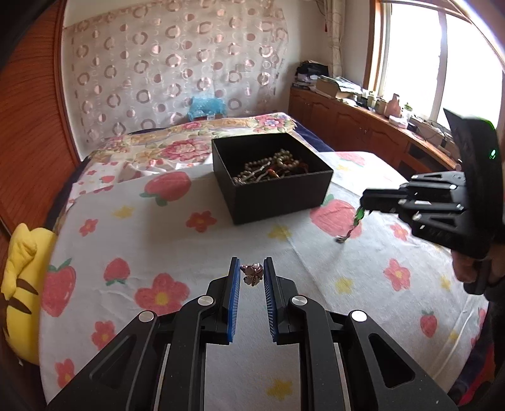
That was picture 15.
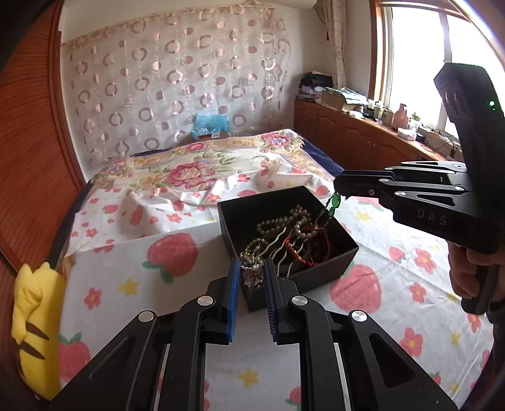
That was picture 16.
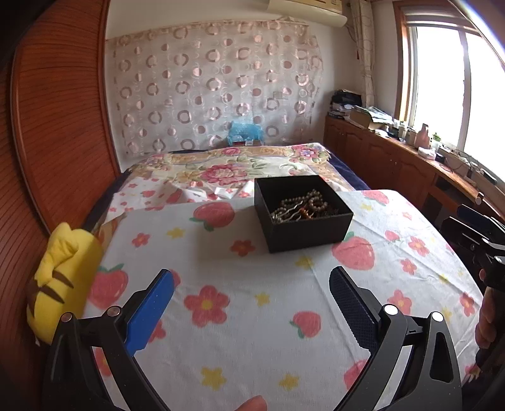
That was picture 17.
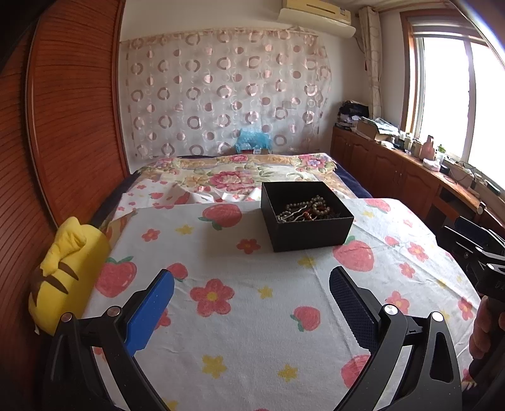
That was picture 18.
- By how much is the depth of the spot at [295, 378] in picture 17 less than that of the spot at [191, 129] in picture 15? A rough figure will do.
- 41 inches
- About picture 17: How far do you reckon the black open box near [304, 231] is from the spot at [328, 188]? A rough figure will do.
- About 5 inches
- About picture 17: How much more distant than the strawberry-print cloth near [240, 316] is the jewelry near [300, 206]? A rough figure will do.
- About 5 inches
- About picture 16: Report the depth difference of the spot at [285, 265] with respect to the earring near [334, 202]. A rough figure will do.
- About 2 inches
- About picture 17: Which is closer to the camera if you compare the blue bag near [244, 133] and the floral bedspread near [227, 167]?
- The floral bedspread
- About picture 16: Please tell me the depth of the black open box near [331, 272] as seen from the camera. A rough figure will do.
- About 8 inches
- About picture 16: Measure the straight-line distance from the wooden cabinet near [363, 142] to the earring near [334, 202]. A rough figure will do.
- About 59 inches
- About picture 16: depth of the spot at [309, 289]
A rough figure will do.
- About 8 inches
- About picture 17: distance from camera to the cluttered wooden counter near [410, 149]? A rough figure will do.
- About 43 inches
